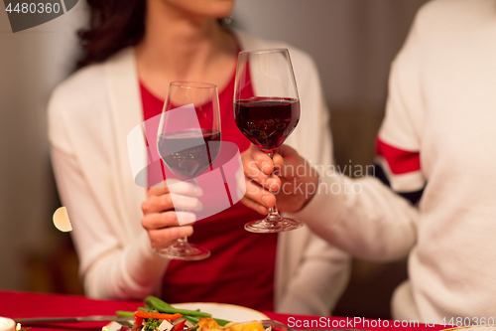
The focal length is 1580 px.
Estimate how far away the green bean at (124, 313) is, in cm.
194.7
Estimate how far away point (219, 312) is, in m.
1.962
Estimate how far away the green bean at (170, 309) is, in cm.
193.6
